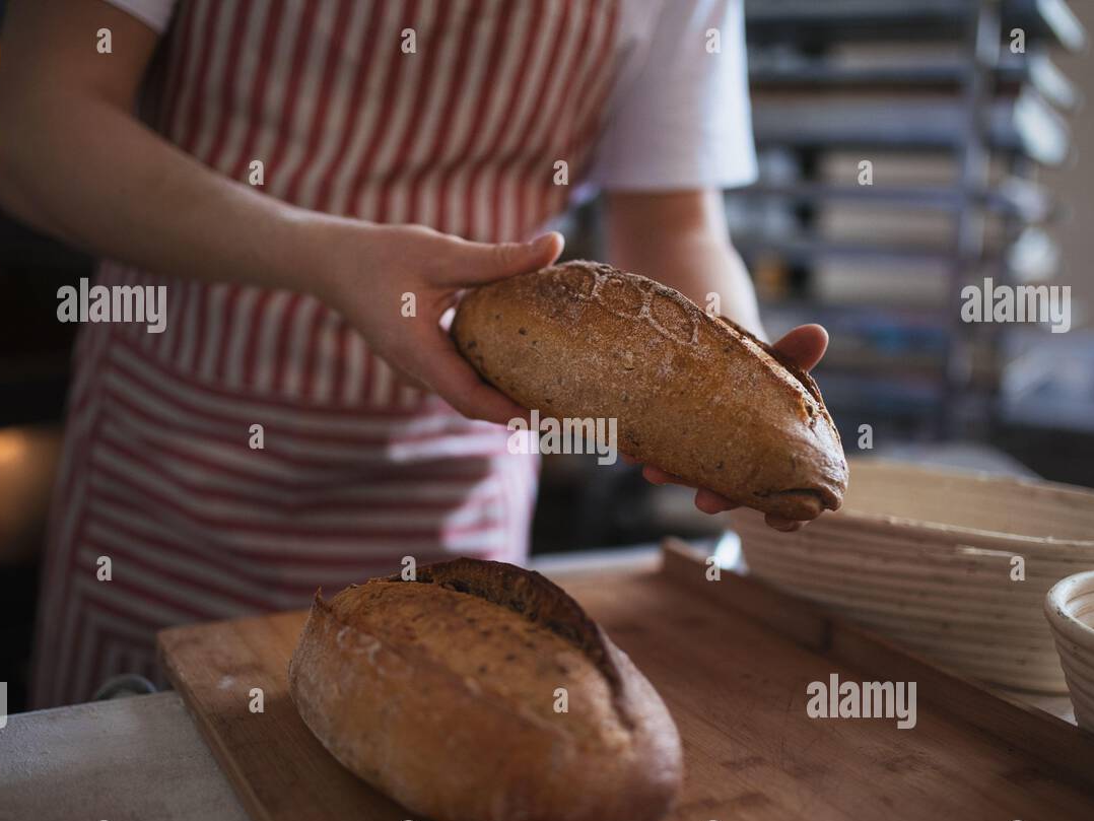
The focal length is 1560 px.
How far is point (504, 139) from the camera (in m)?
1.218
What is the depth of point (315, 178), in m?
1.183
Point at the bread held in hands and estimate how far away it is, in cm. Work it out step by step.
Pixel: (658, 381)
Edges: (471, 293), (843, 471)
Apparent span = sqrt((843 - 471)^2 + (471 - 293)^2) = 412 px
Physical span ≈ 24.3 cm
Depth = focal length * physical span / apparent span = 1560 * 24.3 / 412 = 92.0 cm
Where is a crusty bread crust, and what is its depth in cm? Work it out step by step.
Pixel: (486, 705)
Edges: (303, 631), (679, 784)
Apparent span = sqrt((679 - 303)^2 + (784 - 631)^2) = 406 px
Physical span ≈ 20.7 cm
Depth = focal length * physical span / apparent span = 1560 * 20.7 / 406 = 79.5 cm
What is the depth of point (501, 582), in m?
0.888
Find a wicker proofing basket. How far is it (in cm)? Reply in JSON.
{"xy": [958, 562], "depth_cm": 96.4}
